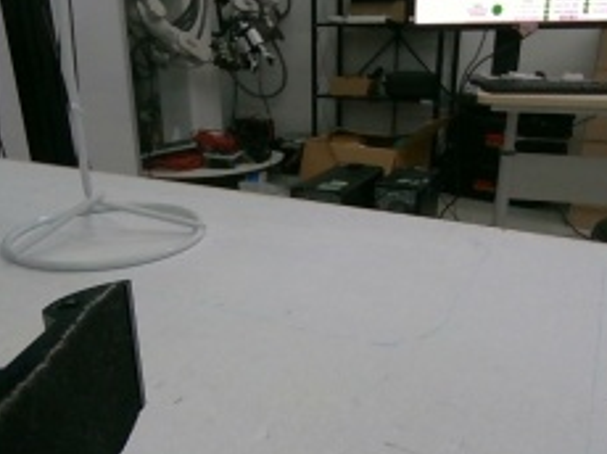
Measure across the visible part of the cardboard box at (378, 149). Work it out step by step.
True span ≈ 60.5 cm
Endpoints: (305, 157), (431, 144)
Apparent span = √((431 - 305)² + (157 - 144)²) = 127 px
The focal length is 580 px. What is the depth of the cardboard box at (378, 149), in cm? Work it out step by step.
Distance = focal length · true span / apparent span = 580 · 60.5 / 127 = 276.3 cm
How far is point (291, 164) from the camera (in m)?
2.909
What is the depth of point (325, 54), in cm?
318.2
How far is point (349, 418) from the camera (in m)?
0.219
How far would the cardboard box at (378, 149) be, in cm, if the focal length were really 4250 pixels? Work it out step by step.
Distance = focal length · true span / apparent span = 4250 · 60.5 / 127 = 2024.6 cm
